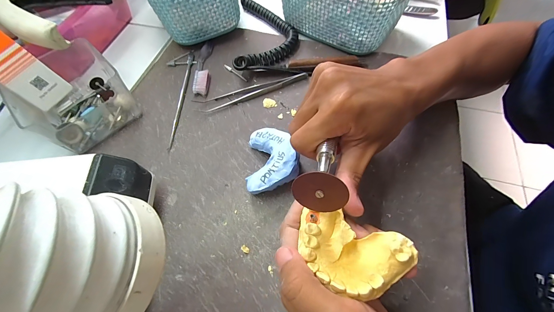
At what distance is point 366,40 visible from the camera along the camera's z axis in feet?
1.001

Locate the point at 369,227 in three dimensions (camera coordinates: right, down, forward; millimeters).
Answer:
(67, 51, 175)

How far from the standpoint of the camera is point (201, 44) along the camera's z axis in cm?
34.3

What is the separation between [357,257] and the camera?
0.514 feet

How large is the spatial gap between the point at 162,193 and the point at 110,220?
5.92 inches

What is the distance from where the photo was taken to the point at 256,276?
0.206 meters

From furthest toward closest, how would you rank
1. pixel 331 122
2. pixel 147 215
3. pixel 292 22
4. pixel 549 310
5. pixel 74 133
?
pixel 292 22 → pixel 74 133 → pixel 549 310 → pixel 331 122 → pixel 147 215

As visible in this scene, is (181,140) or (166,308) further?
(181,140)

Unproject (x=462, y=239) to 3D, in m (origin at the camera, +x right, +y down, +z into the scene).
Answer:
(0.163, 0.074, 0.213)

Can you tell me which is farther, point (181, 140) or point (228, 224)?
point (181, 140)

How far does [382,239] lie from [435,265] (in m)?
0.092

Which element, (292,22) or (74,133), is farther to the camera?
(292,22)

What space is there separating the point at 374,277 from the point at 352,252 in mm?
24

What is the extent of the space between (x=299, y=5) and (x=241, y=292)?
33.8cm

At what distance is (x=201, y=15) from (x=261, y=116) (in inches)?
6.03

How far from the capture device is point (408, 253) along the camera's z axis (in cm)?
14.2

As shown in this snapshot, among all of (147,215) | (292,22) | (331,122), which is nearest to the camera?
(147,215)

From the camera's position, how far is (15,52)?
0.235 metres

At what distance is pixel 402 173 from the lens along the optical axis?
0.808 ft

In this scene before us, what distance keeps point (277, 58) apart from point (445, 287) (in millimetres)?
304

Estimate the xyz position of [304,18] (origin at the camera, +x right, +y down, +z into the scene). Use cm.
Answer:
(3.8, -18.7, 33.0)

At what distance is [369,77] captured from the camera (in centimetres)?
19.0

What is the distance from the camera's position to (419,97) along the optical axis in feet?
0.681
